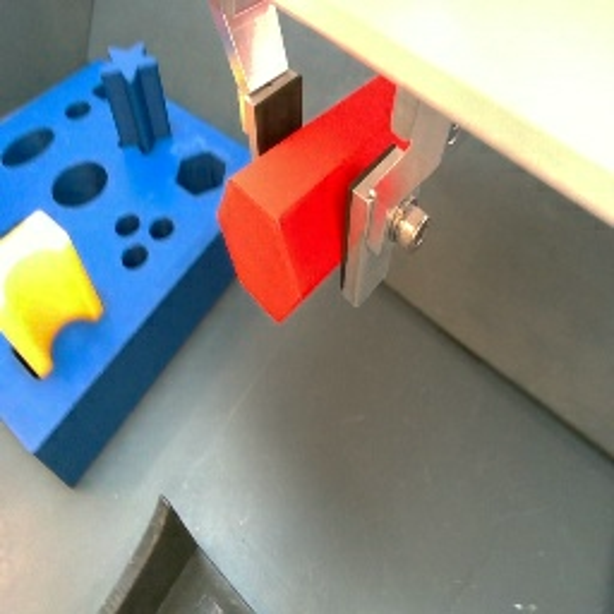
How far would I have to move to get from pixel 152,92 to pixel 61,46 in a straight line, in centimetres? 24 centimetres.
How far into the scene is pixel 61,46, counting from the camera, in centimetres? 44 centimetres.
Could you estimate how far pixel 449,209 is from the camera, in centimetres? 29 centimetres.
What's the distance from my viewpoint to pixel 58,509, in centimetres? 24 centimetres.
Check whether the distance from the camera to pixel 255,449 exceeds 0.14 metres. Yep.
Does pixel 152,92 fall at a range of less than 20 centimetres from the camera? Nope.
